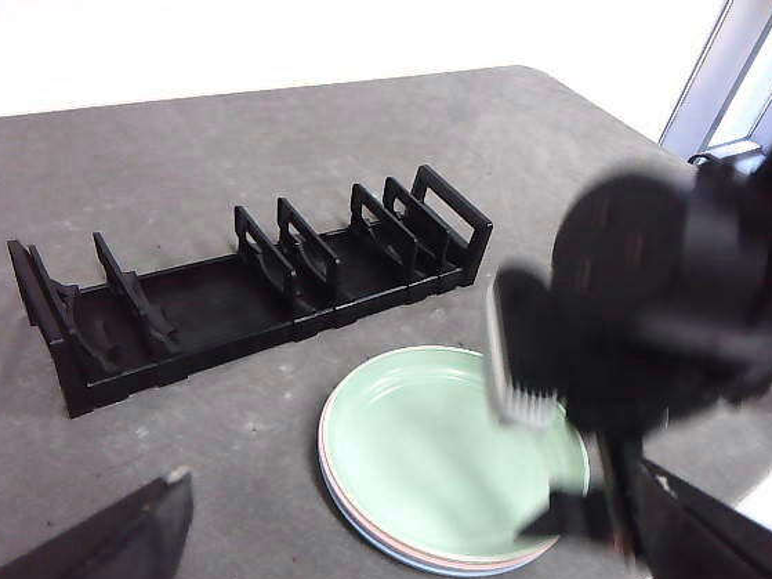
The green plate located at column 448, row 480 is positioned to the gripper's right.
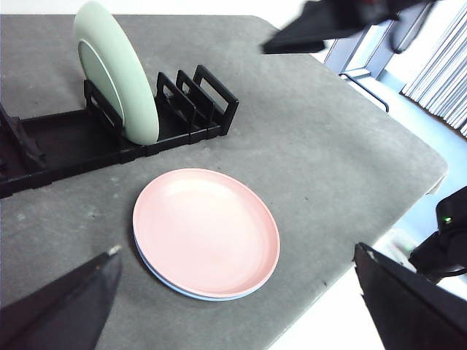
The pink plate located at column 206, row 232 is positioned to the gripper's left.
